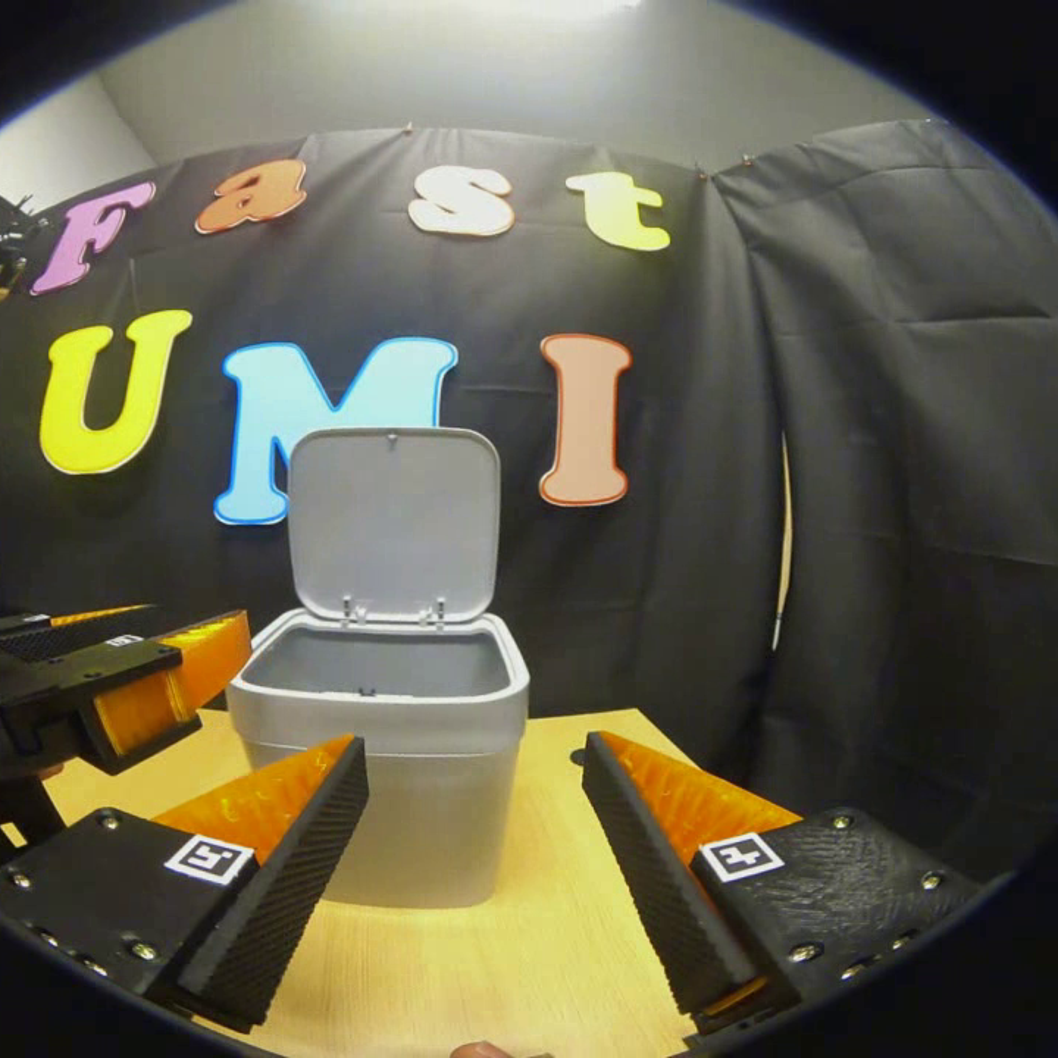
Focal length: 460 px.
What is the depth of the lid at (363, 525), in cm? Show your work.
True span: about 18.7 cm
Opposite edges: (288, 525), (497, 525)
Span in pixels = 497 - 288 = 209 px
Depth = focal length * true span / span in pixels = 460 * 18.7 / 209 = 41.2 cm
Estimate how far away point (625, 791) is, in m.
0.103
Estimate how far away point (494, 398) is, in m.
0.632
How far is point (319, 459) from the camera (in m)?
0.377
